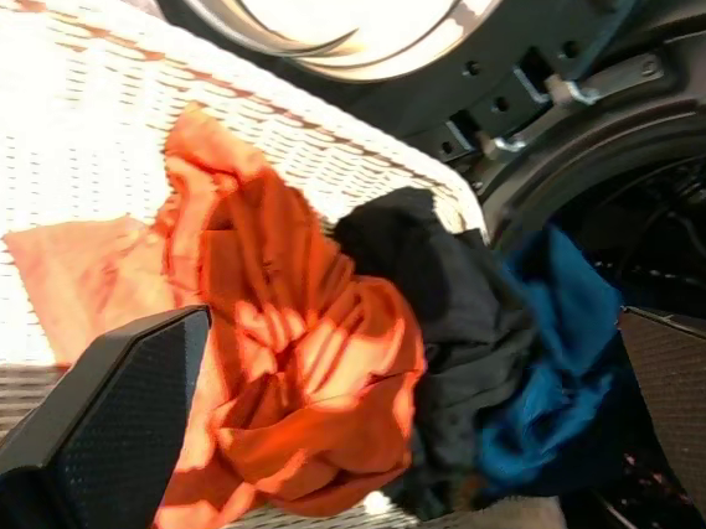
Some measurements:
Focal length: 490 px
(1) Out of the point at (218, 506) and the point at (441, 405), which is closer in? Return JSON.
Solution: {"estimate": "point at (218, 506)"}
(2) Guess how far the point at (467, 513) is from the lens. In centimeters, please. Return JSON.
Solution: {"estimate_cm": 34}
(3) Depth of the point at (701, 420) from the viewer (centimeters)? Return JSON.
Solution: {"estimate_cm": 8}
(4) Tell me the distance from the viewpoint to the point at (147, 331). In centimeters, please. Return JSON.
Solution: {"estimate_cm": 9}
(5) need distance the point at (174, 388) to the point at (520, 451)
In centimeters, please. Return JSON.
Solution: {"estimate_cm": 26}
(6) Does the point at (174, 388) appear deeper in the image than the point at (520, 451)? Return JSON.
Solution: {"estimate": false}
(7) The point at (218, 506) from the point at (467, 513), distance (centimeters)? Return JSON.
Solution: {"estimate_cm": 20}
